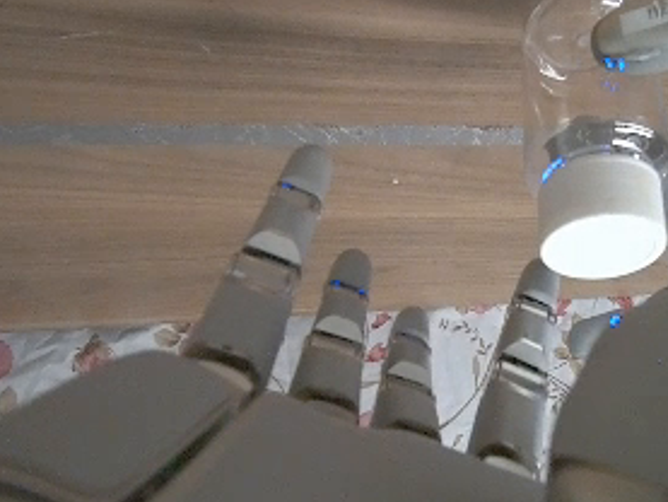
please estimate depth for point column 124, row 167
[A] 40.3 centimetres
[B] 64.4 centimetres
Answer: A
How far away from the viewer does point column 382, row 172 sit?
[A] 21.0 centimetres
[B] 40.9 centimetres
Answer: B
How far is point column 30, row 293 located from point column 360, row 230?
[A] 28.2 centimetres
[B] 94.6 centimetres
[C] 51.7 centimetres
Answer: A
